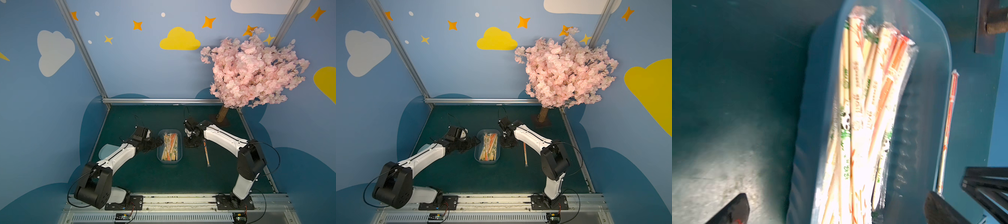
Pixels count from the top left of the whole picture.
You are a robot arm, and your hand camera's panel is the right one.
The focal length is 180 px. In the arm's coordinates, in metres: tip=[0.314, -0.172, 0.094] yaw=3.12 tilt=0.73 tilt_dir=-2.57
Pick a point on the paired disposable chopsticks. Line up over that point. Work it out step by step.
Paired disposable chopsticks: pixel (861, 115)
Spot straight below the gripper: (821, 172)
Offset right in the picture ≈ 0.069 m
Offset up in the picture ≈ 0.016 m
Picture right, in the arm's axes = (cos(yaw), sin(yaw)) = (cos(3.12), sin(3.12)) = (-1.000, 0.022)
Picture up, in the arm's axes = (-sin(yaw), cos(yaw)) = (-0.022, -1.000)
Move = offset right × picture right + offset up × picture up = 0.069 × (-1.000, 0.022) + 0.016 × (-0.022, -1.000) = (-0.069, -0.014) m
New position = tip + move = (0.314, -0.172) + (-0.069, -0.014) = (0.245, -0.186) m
Distance to move = √((-0.069)² + (-0.014)²) = 0.070 m
Already lined up (within 0.02 m)? 0.070 ≥ 0.02, so no
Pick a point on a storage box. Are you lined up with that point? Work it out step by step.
Storage box: pixel (932, 77)
Spot straight below the gripper: (821, 172)
Offset right in the picture ≈ 0.157 m
Offset up in the picture ≈ 0.051 m
Picture right, in the arm's axes = (cos(yaw), sin(yaw)) = (cos(3.12), sin(3.12)) = (-1.000, 0.022)
Picture up, in the arm's axes = (-sin(yaw), cos(yaw)) = (-0.022, -1.000)
Move = offset right × picture right + offset up × picture up = 0.157 × (-1.000, 0.022) + 0.051 × (-0.022, -1.000) = (-0.158, -0.048) m
New position = tip + move = (0.314, -0.172) + (-0.158, -0.048) = (0.156, -0.220) m
Distance to move = √((-0.158)² + (-0.048)²) = 0.165 m
Lined up (within 0.02 m)? 0.165 ≥ 0.02, so no
